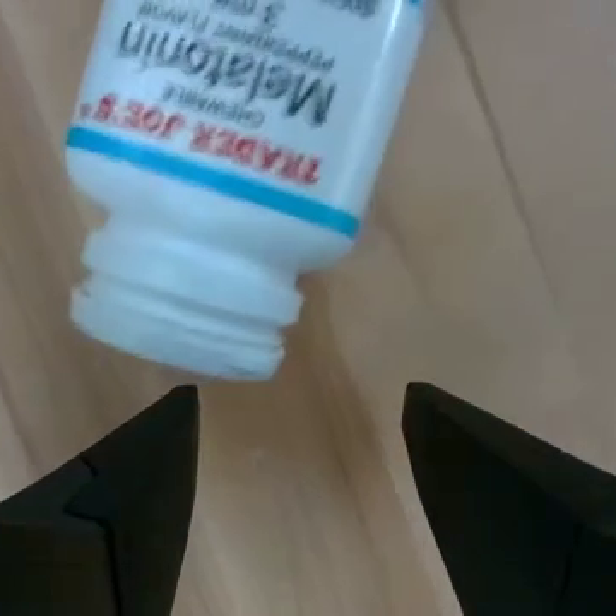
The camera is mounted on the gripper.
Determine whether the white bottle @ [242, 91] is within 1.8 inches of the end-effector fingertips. No.
